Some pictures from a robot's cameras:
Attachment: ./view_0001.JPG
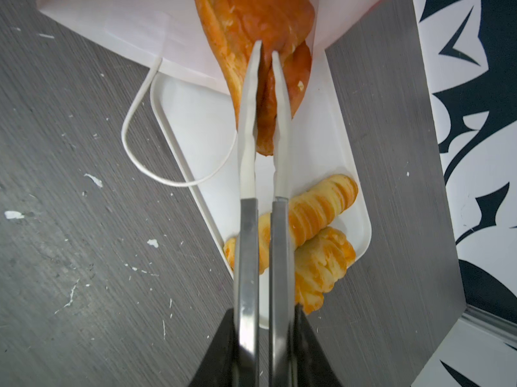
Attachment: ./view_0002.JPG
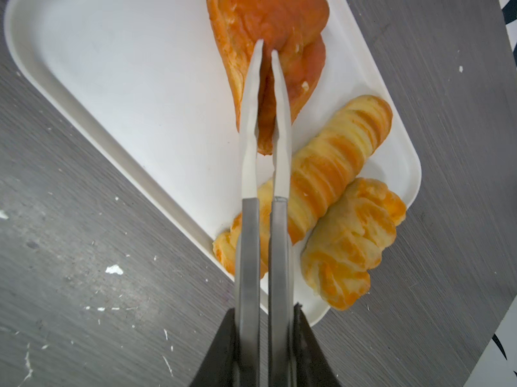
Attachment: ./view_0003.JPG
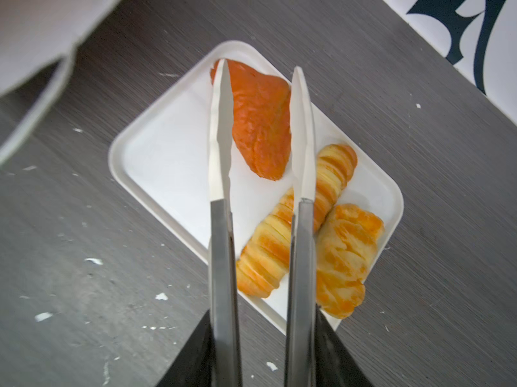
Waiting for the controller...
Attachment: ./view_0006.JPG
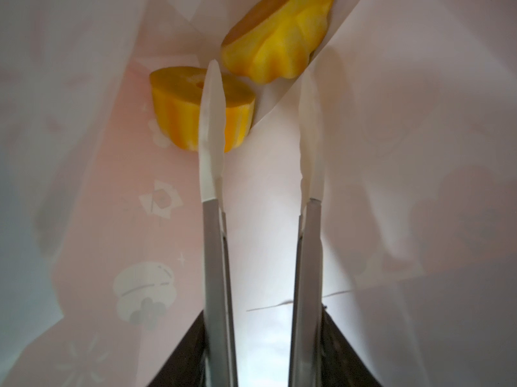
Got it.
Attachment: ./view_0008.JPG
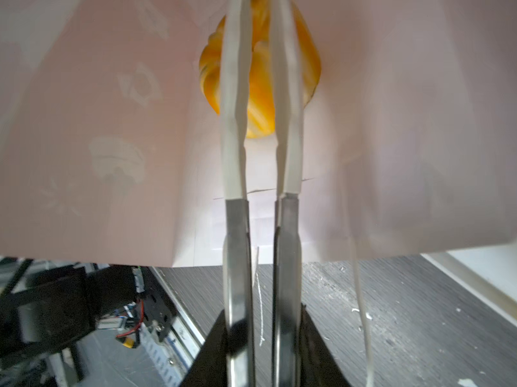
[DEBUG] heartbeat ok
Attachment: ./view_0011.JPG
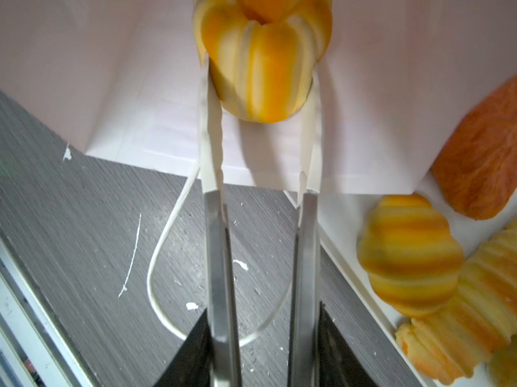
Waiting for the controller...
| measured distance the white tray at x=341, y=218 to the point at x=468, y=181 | 3.8 inches |
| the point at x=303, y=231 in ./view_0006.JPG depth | 4.1 inches |
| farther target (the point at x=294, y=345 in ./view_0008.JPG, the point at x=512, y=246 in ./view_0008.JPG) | the point at x=512, y=246 in ./view_0008.JPG |
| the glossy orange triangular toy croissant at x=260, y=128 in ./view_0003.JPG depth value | 9.0 inches |
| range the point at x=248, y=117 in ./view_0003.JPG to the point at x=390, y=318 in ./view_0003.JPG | 11.1 inches |
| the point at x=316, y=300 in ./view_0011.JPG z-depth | 2.9 inches |
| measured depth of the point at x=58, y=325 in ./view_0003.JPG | 8.4 inches |
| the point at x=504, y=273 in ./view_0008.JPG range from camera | 5.3 inches |
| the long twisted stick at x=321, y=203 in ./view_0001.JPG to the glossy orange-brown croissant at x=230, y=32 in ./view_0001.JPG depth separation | 5.6 inches |
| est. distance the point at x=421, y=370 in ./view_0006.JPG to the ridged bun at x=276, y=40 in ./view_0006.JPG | 8.7 inches |
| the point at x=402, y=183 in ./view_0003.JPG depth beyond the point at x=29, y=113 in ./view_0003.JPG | 2.2 inches |
